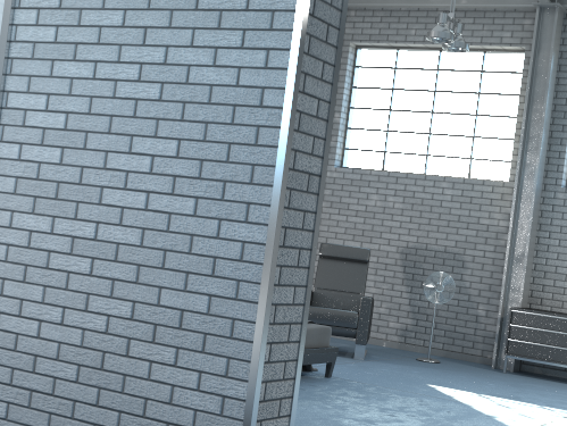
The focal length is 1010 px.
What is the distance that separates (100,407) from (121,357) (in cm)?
22

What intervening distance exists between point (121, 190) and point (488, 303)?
7.41 meters

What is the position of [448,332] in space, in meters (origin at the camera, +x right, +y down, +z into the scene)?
(1.83, 1.33, 11.05)

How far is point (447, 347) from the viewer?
11.0m

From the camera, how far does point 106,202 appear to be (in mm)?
4121

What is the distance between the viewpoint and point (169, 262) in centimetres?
393

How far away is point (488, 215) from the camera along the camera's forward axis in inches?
430

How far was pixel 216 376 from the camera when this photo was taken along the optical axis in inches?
148

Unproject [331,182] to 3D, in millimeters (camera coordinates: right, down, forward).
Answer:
(571, -364, 12012)

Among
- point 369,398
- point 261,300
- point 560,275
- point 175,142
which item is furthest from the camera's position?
point 560,275

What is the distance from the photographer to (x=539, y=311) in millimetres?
9968

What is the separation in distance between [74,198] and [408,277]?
754 cm

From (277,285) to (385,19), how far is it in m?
8.55

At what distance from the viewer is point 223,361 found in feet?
12.3

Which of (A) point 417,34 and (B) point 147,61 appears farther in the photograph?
(A) point 417,34

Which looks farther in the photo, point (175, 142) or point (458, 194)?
point (458, 194)

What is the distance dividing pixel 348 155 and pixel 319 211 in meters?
8.27

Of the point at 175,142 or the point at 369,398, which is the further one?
the point at 369,398

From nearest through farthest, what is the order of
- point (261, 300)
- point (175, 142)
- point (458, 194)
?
point (261, 300)
point (175, 142)
point (458, 194)

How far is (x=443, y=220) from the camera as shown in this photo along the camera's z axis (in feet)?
36.7

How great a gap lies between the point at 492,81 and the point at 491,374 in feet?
11.1

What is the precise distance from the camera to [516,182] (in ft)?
34.3

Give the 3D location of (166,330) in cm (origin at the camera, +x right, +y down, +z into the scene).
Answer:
(-44, 45, 391)
